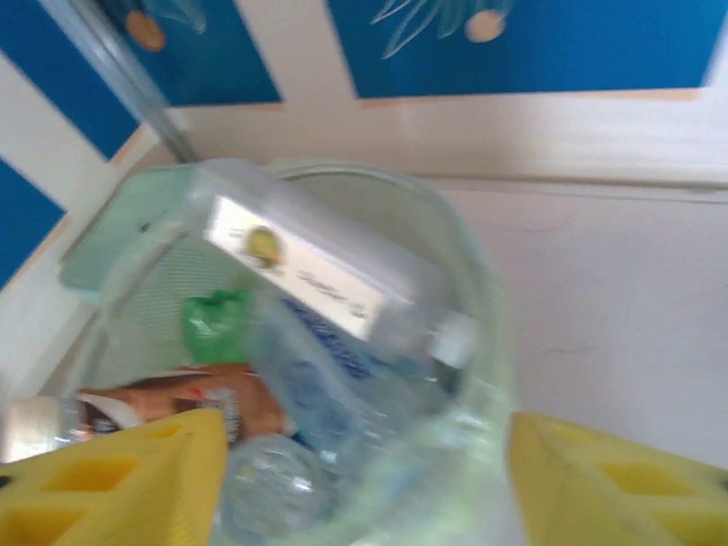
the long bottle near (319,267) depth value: 261 mm
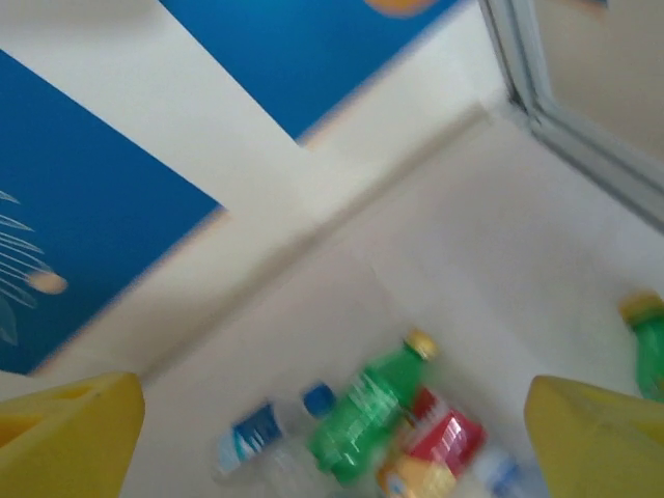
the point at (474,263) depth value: 441 mm
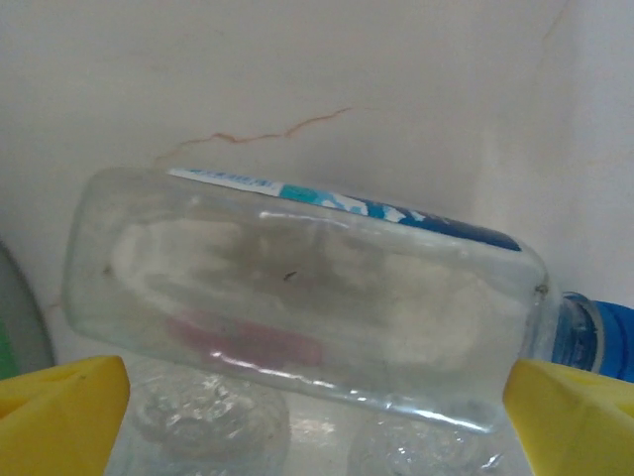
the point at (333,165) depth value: 140 mm
